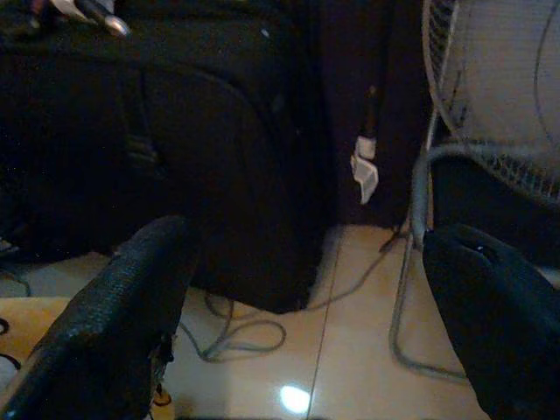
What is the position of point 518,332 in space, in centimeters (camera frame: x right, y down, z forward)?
(4.3, 2.3, 6.5)

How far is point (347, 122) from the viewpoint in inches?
26.98

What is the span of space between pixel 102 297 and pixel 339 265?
882mm

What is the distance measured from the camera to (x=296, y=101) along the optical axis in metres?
0.55

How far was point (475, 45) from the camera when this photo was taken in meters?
0.32

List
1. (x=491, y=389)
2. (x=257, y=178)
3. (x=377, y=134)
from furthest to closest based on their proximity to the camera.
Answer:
(x=377, y=134) → (x=257, y=178) → (x=491, y=389)

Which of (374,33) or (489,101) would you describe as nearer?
(489,101)

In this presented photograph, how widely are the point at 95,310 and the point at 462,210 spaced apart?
1.647ft

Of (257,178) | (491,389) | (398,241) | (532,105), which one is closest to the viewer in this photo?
(491,389)

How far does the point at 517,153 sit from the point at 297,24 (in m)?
0.38

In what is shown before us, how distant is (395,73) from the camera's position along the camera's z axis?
57.9 centimetres

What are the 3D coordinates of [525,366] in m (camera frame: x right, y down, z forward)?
(0.043, 0.028, 0.063)

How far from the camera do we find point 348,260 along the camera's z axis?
0.92m

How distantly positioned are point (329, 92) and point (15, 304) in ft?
1.83

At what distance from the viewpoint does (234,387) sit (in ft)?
2.52

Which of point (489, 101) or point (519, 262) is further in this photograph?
point (489, 101)

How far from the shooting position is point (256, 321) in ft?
2.81

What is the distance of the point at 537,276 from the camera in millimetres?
71

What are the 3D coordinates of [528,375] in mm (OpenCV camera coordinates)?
(43, 29, 63)

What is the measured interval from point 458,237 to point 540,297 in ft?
0.07

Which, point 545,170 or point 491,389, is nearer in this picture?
point 491,389

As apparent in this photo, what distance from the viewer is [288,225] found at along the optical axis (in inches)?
23.37
